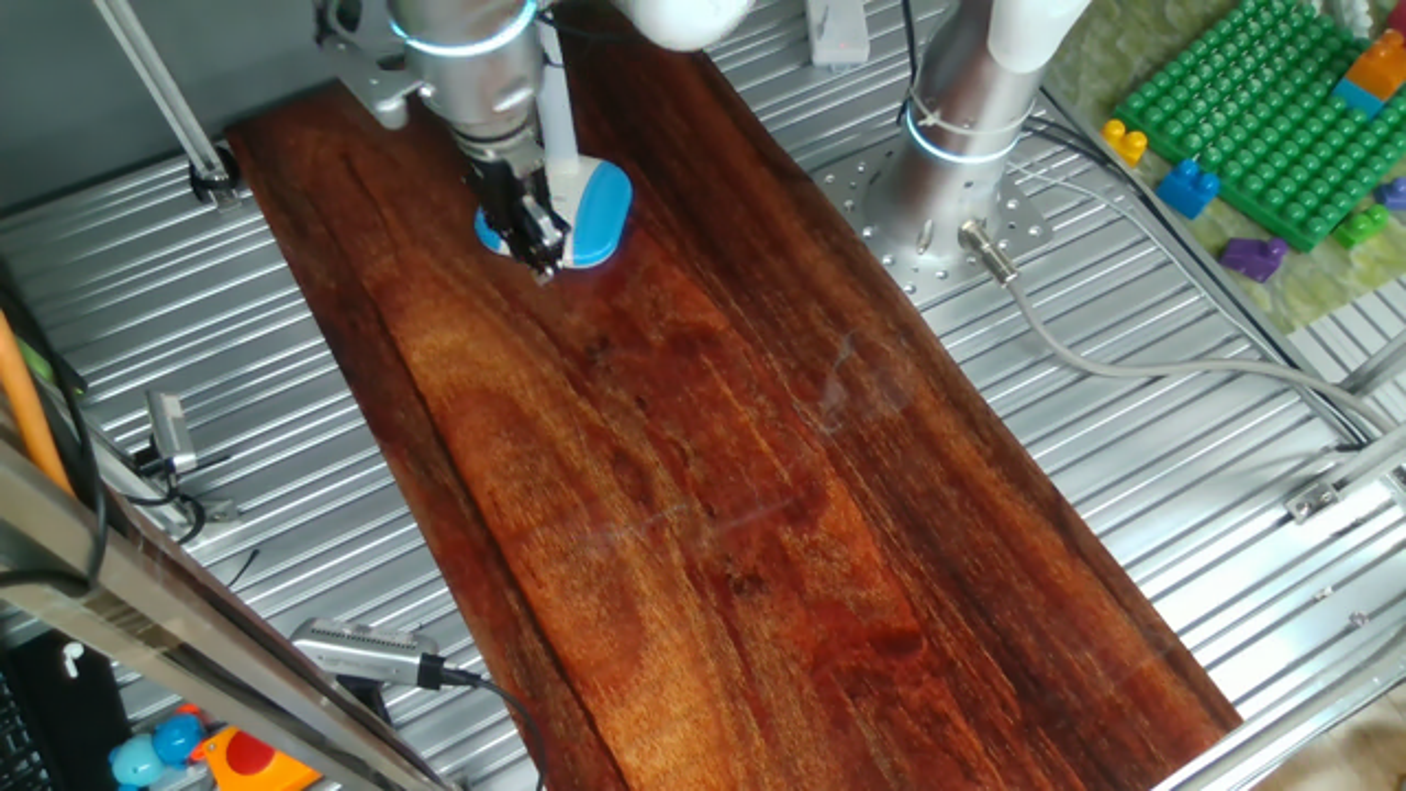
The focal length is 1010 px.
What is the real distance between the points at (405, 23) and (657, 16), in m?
0.18
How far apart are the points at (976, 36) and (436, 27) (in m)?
0.52
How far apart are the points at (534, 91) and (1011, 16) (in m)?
0.43
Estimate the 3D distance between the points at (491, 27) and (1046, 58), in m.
0.56
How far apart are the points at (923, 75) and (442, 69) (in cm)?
53.7
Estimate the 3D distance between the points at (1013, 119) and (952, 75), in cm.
8.6
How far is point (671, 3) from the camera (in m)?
0.62
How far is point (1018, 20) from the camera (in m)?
0.90
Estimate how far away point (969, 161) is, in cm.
107.7
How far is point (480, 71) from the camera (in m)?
0.71
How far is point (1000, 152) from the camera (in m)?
1.08
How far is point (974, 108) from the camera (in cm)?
101.2
